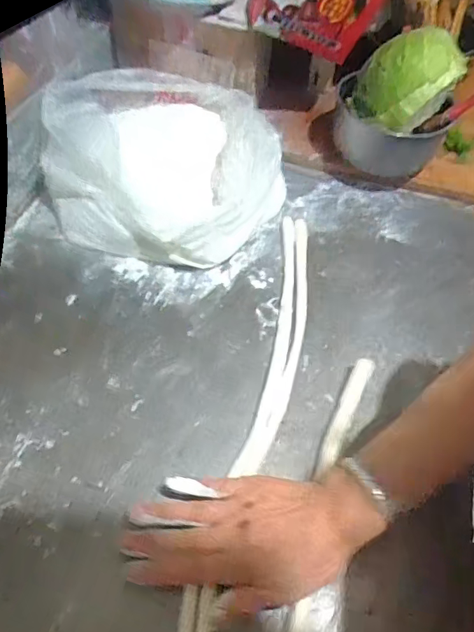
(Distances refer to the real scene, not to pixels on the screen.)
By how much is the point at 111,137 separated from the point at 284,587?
548mm

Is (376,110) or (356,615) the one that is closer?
(356,615)

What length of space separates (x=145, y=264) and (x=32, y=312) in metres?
0.142

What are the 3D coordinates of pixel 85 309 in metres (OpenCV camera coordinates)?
(-0.175, -0.008, 0.564)

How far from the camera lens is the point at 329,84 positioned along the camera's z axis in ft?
2.451

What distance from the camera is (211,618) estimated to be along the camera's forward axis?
37.6cm

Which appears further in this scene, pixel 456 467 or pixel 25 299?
pixel 25 299

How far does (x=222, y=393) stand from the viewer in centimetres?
50.8

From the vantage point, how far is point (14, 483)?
448mm

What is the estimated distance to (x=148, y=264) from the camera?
60.2cm

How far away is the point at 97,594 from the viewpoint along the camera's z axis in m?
0.400

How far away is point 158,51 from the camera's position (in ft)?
2.286

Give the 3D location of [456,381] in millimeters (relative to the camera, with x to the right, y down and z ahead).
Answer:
(163, 49, 363)

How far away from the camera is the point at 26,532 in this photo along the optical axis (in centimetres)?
42.2

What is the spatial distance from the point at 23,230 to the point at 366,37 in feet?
1.828

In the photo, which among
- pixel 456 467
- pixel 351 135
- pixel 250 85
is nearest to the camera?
pixel 456 467

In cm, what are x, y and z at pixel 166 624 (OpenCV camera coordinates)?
(-5.6, 24.5, 38.7)

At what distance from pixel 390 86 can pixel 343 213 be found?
0.546 ft

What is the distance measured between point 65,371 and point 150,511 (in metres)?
0.181

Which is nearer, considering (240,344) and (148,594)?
(148,594)

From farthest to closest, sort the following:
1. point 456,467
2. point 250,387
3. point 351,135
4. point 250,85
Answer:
point 250,85
point 351,135
point 250,387
point 456,467

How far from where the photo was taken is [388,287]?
60.7 cm

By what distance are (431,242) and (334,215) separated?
135 millimetres
